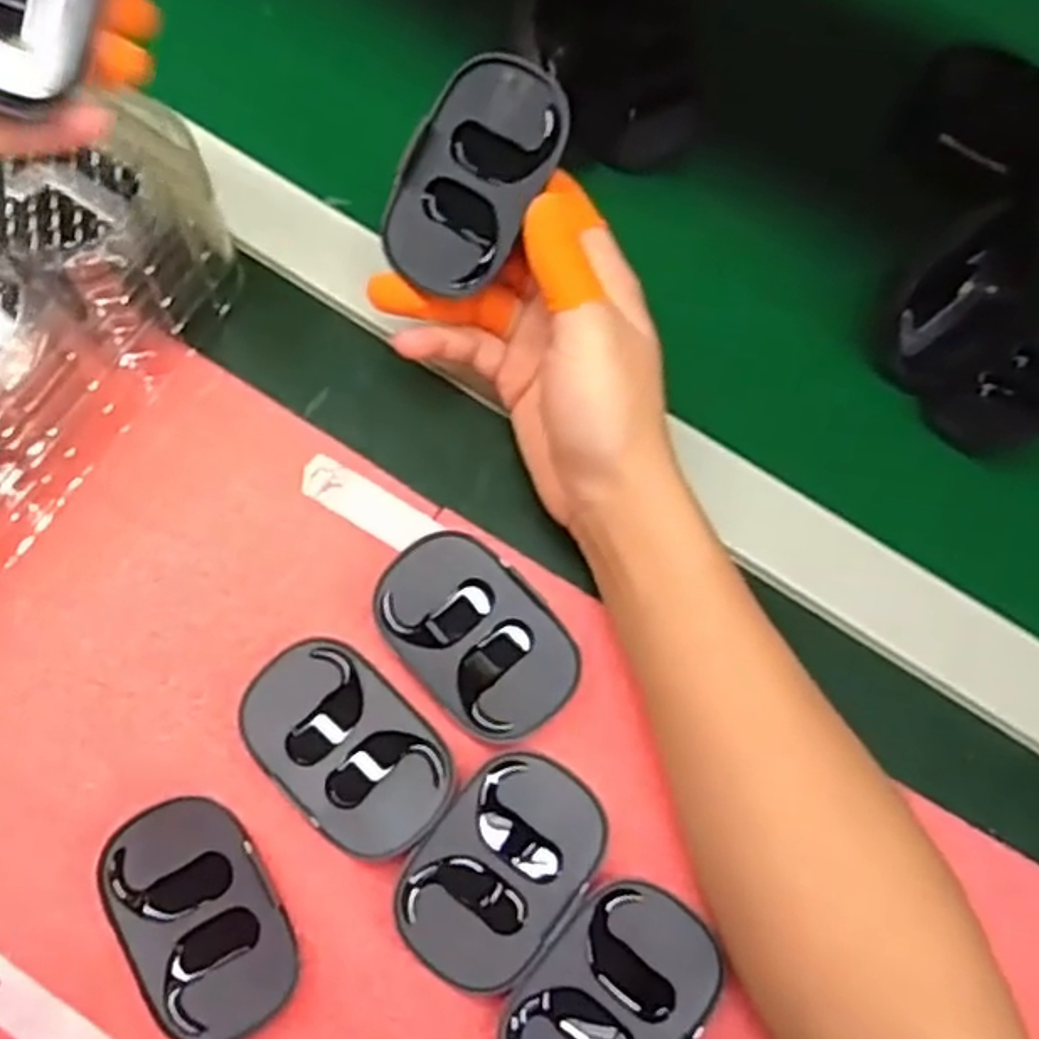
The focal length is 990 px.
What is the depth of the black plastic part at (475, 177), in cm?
38.3
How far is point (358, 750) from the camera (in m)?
0.392
